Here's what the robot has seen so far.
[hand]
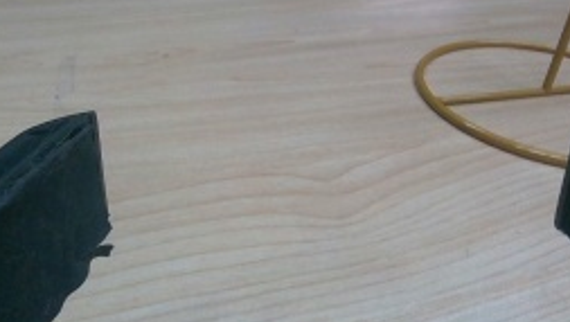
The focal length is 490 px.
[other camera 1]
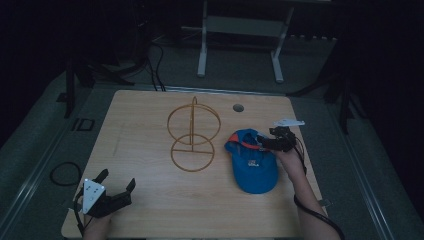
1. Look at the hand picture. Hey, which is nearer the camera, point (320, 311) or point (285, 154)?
Point (320, 311).
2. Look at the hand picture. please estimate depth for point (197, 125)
Approximately 26.2 centimeters.
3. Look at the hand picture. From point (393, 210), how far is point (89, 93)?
Approximately 18.9 centimeters.
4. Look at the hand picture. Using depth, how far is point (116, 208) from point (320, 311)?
Approximately 9.7 centimeters.
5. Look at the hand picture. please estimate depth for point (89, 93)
Approximately 28.6 centimeters.
